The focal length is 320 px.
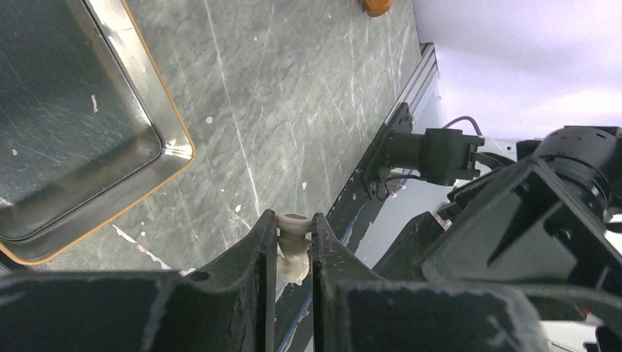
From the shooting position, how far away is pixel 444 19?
63.8cm

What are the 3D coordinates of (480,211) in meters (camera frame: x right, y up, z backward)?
(0.083, -0.016, -0.154)

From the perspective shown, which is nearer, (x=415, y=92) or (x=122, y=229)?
(x=122, y=229)

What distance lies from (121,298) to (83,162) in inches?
8.90

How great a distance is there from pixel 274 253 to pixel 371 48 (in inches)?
18.17

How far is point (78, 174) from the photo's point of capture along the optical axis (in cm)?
21.2

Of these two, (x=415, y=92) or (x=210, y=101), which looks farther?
(x=415, y=92)

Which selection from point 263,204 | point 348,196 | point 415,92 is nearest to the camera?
point 263,204

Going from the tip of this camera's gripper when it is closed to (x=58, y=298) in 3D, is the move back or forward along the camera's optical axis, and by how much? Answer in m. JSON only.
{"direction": "back", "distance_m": 0.117}

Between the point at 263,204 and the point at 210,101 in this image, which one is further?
the point at 263,204

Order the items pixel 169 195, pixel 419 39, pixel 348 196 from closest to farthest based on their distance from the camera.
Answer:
pixel 169 195 → pixel 348 196 → pixel 419 39

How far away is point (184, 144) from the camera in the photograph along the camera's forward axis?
0.743 ft

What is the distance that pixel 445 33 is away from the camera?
658 millimetres

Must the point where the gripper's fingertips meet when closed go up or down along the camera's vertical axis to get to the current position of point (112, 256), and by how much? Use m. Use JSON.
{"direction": "down", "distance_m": 0.042}

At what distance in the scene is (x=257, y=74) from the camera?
32.3 centimetres

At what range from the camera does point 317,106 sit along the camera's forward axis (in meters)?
0.406

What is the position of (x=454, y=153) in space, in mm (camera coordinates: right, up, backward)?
(214, 36, -469)

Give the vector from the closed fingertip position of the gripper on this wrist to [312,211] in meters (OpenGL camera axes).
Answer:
(0.009, -0.028, -0.279)

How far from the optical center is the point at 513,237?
155 mm

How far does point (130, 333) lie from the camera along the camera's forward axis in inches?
1.21

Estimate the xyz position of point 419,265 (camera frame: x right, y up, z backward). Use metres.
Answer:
(0.049, -0.039, -0.142)

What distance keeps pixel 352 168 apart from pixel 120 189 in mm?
339

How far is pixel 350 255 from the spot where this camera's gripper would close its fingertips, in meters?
0.061

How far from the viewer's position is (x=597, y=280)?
152 millimetres

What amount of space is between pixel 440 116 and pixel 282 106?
1.847 feet

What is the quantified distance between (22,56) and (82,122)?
4.5 cm

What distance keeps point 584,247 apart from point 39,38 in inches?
12.61
